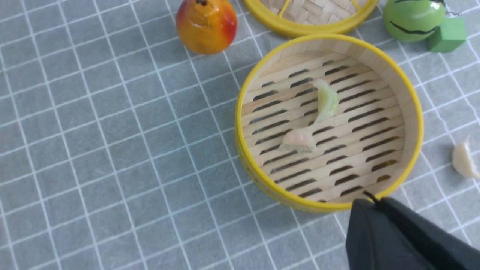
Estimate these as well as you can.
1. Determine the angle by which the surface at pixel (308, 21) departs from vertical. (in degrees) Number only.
81
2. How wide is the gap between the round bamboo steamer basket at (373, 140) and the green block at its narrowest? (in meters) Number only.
0.10
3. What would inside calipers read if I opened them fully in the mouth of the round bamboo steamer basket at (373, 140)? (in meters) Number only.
0.21
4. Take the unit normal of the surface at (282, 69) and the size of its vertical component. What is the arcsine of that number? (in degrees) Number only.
82
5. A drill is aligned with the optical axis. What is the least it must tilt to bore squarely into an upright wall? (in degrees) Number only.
77
